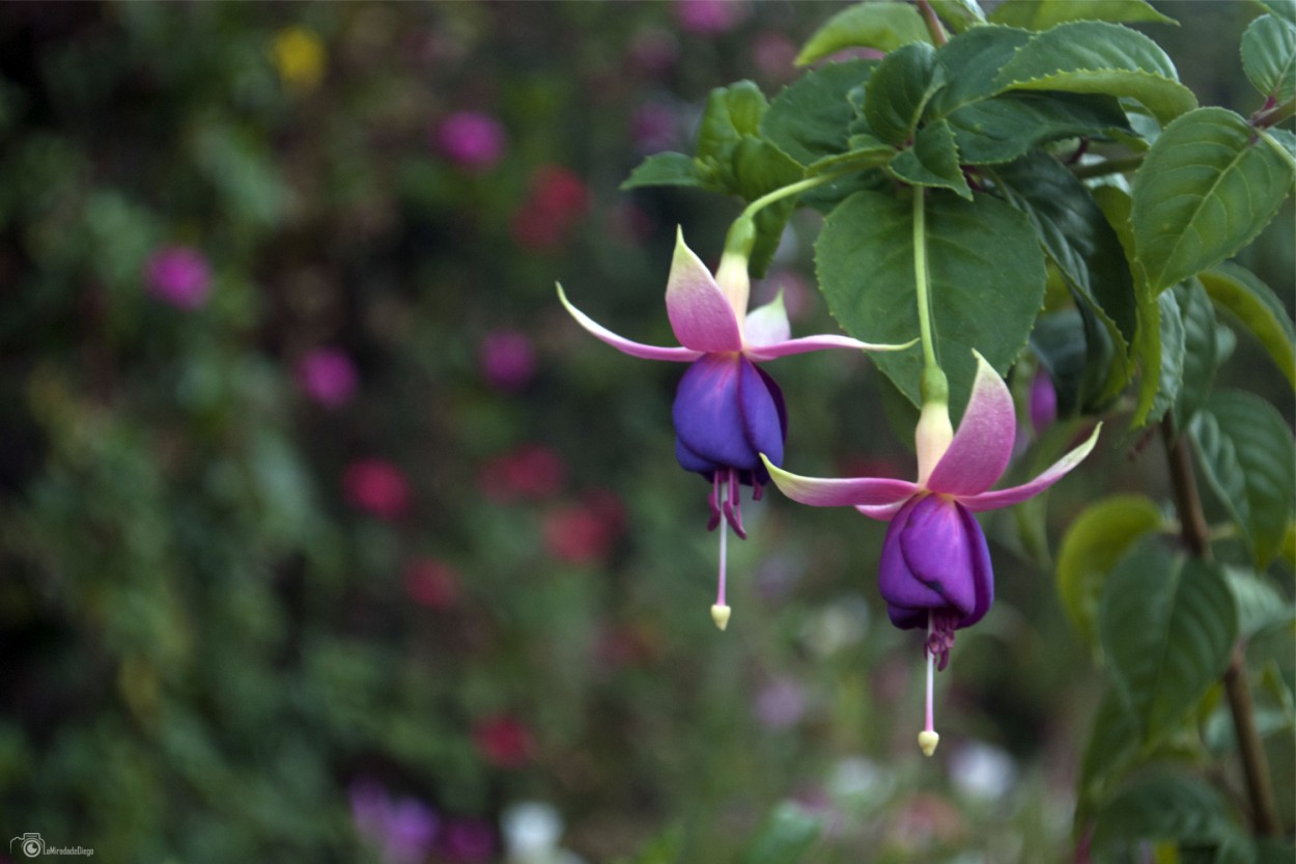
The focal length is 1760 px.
Operator: Report the depth value at the long white stamen at <720, 591>.
Robot: 358 millimetres.
Operator: Could you work out the distance between the green leaf at <958, 275> and the fuchsia flower at <941, 513>?
Robot: 47 millimetres.
Operator: Estimate the distance from the camera to the green leaf at <958, 275>.
Robot: 340 millimetres.
Operator: Can you measure the purple fuchsia flower at <725, 382> to the spot at pixel <952, 90>?
Robot: 72 millimetres.
Operator: i need the depth for the purple fuchsia flower at <725, 382>
Robot: 346 millimetres.
Operator: Depth of the fuchsia flower at <941, 513> from the viewer?
Robot: 331 millimetres.
Operator: What is the depth value of the spot at pixel <726, 152>?
Robot: 369 millimetres.
Operator: How far does the long white stamen at <720, 591> sit from the spot at pixel <900, 518>?
Robot: 44 millimetres.
